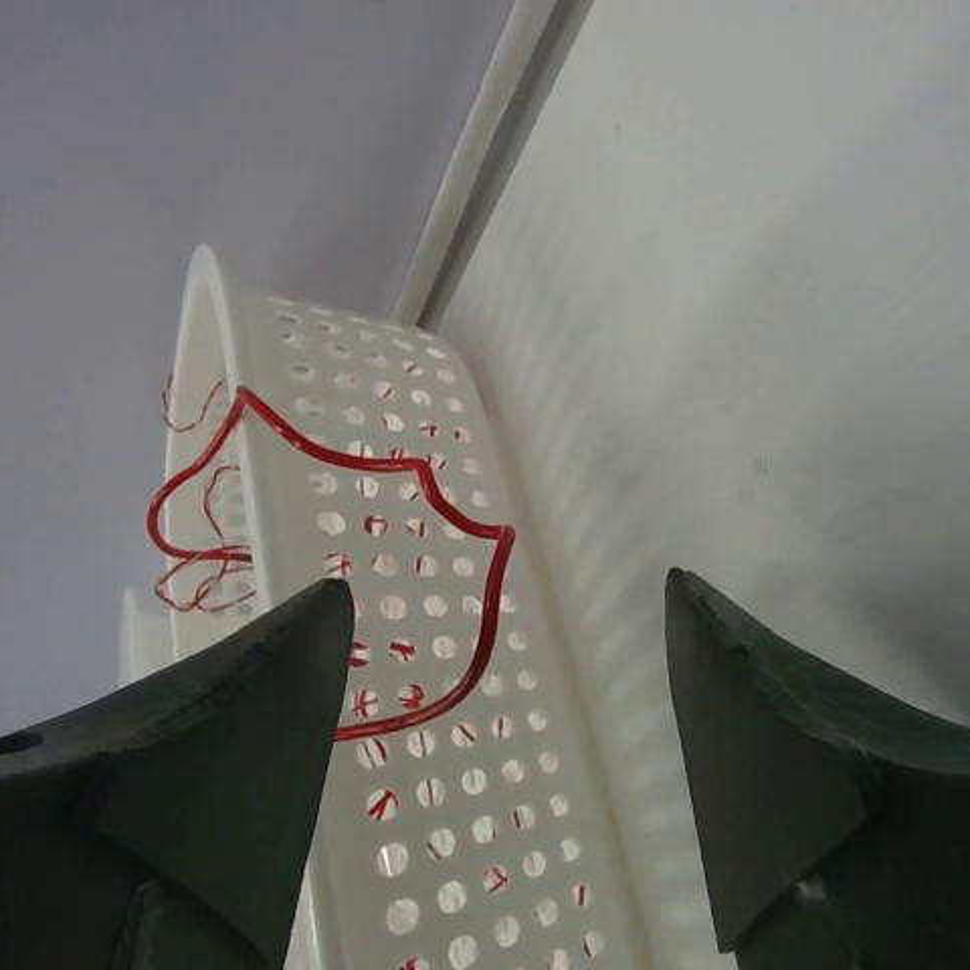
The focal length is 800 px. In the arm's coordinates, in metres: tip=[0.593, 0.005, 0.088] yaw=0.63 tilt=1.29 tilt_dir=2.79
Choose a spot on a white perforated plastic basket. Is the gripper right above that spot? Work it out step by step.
White perforated plastic basket: at (465, 849)
Going straight down, the gripper lands at: (738, 582)
Gap right in the picture ~ -0.038 m
Gap up in the picture ~ -0.060 m
Picture right, in the arm's axes = (cos(yaw), sin(yaw)) = (cos(0.63), sin(0.63)) = (0.808, 0.589)
Picture up, in the arm's axes = (-sin(yaw), cos(yaw)) = (-0.589, 0.808)
Move = gap right * picture right + gap up * picture up = -0.038 * (0.808, 0.589) + (-0.060) * (-0.589, 0.808) = (0.005, -0.071) m
Target = tip + move = (0.593, 0.005) + (0.005, -0.071) = (0.598, -0.066) m
Length of the move = sqrt(0.005**2 + (-0.071)**2) = 0.071 m
Lined up (within 0.02 m)? 0.071 >= 0.02, so no
